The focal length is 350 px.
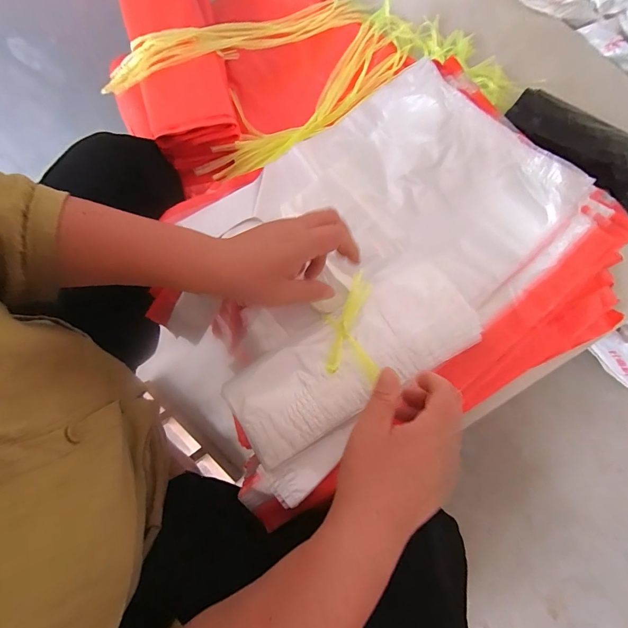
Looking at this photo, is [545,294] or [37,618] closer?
[37,618]

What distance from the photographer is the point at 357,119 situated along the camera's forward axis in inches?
17.26

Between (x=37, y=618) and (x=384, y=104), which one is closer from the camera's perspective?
(x=37, y=618)

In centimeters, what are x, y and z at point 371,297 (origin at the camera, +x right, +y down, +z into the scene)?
(6.1, -1.8, 36.7)

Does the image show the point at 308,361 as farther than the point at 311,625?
Yes

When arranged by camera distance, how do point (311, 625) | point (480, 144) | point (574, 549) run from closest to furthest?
point (311, 625) < point (480, 144) < point (574, 549)

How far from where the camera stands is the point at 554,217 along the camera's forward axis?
0.35m

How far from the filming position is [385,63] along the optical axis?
569mm

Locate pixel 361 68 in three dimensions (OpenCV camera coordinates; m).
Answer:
(0.079, -0.402, 0.567)

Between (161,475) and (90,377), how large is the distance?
0.13 metres

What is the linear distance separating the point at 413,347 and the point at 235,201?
28.0 centimetres

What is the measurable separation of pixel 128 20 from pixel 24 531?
849 mm

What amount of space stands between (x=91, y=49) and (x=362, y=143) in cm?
65.5

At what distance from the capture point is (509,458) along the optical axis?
33.08 inches

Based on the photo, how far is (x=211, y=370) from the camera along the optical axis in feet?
2.80

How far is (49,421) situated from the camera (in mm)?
262

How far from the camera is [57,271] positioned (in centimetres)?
29.6

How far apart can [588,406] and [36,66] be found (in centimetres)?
142.9

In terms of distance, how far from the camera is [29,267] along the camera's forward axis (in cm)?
28.5

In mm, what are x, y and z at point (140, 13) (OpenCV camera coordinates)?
(-329, -571, 658)

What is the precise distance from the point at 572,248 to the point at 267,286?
30.0 centimetres

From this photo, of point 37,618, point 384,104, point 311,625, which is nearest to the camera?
point 37,618

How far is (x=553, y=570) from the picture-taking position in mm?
747
